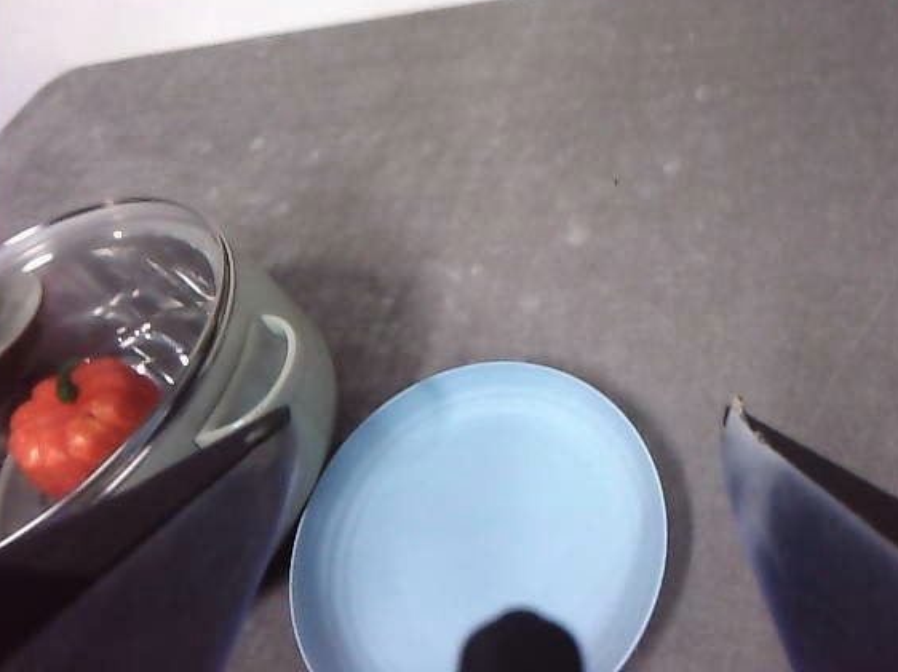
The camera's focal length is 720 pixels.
[INFO] left-right and up-down from the gripper's centerline to the plate near <494, 492>: left 0.3 in and down 7.1 in
[INFO] fingertips to the lid near <125, 280> along approach axis: 12.5 in
[INFO] axial distance tip to the plate near <494, 492>: 8.6 in
[INFO] the lid near <125, 280> left-right relation to gripper: left
